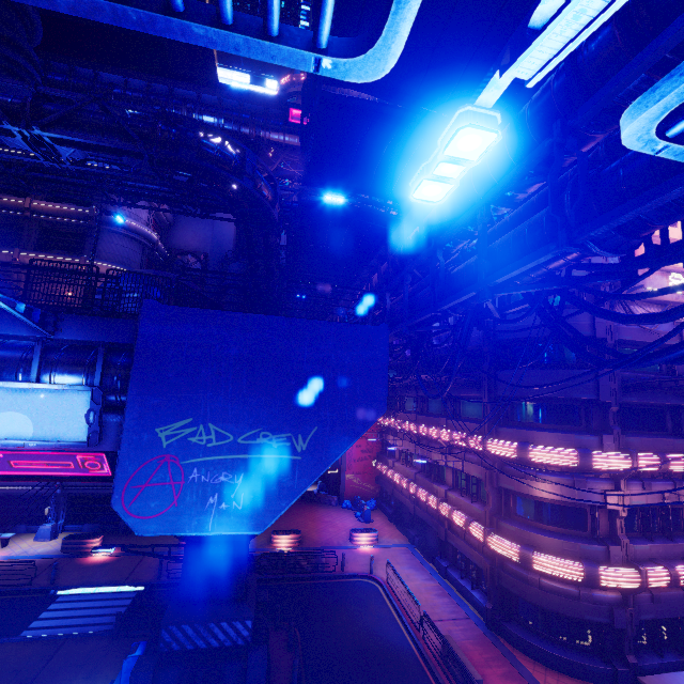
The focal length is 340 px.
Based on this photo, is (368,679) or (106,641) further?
(106,641)

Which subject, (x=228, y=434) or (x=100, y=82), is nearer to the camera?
(x=228, y=434)

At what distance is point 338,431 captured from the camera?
10203 mm

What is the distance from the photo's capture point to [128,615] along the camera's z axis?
1716cm

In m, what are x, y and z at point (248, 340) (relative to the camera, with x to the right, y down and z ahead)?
(-2.75, -0.05, 10.05)

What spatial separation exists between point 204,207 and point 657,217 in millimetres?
24822

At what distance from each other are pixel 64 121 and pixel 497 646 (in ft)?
100

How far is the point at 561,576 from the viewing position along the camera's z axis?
14836mm

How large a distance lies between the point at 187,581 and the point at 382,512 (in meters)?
26.2

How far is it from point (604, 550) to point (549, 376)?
7.75 meters

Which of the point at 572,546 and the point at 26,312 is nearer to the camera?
the point at 26,312

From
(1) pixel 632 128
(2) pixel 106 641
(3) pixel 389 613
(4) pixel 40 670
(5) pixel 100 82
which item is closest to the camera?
(1) pixel 632 128

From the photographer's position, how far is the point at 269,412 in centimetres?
988

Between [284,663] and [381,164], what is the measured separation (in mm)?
20121

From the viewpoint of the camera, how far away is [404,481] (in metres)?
28.4

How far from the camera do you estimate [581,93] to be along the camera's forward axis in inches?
246

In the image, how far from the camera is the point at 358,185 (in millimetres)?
12898

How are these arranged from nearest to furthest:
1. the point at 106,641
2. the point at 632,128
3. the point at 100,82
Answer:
the point at 632,128 → the point at 106,641 → the point at 100,82

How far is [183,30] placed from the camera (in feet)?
3.93

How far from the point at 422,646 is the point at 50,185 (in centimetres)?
3390

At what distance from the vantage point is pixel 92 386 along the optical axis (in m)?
8.82

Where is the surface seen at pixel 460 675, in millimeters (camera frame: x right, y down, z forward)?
(4759, 13458, 13781)

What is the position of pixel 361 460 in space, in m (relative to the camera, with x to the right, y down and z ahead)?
(2.14, 12.77, 36.97)
